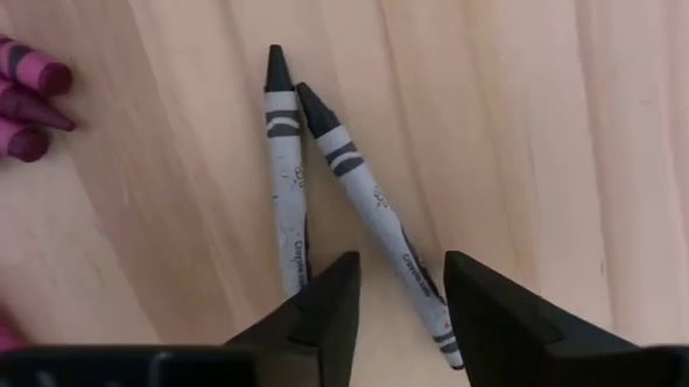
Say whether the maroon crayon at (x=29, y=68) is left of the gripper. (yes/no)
yes
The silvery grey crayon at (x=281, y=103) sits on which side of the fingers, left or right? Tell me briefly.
Confirmed: left.
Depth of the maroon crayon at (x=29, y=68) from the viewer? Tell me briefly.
Depth: 3.4 inches.
